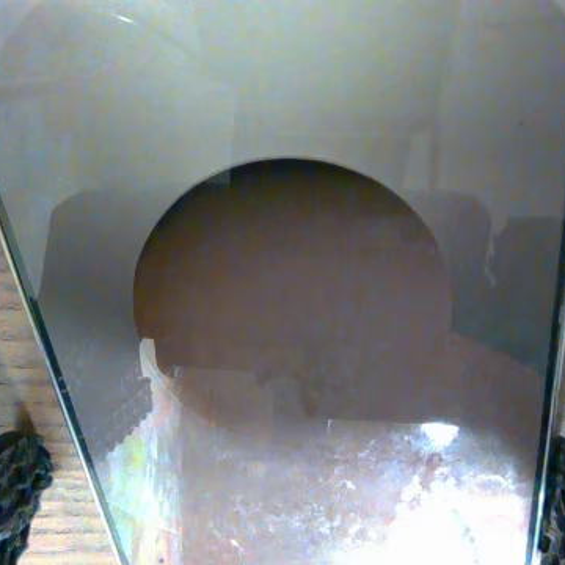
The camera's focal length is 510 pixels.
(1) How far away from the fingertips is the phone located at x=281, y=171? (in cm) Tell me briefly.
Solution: About 5.4 centimeters straight-line.
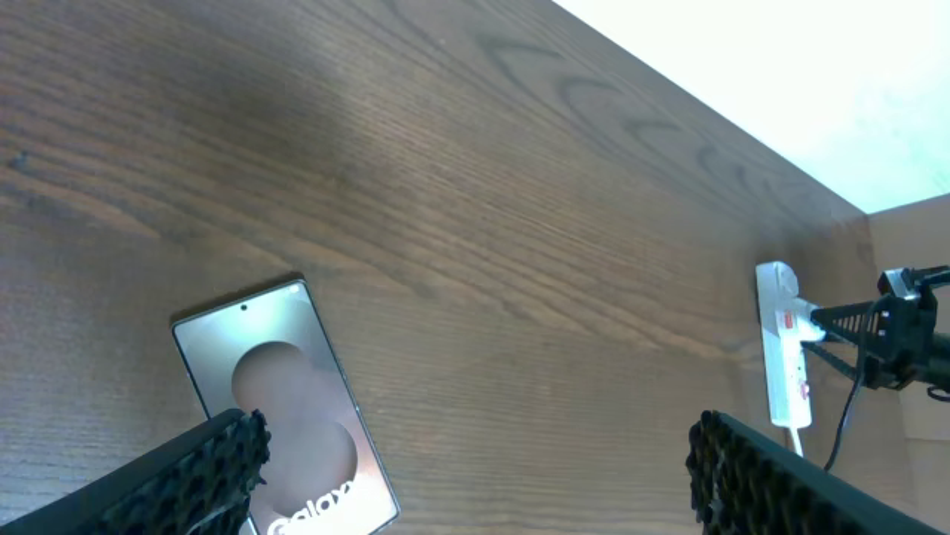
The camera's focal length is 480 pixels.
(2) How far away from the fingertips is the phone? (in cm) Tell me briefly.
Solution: About 22.1 centimeters straight-line.
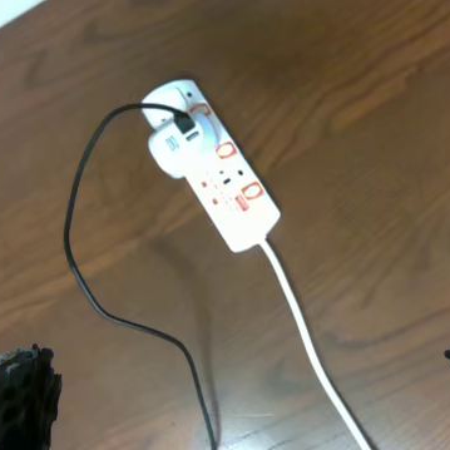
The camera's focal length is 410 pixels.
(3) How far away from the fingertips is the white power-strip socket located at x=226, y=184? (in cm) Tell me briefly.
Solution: About 34.7 centimeters straight-line.
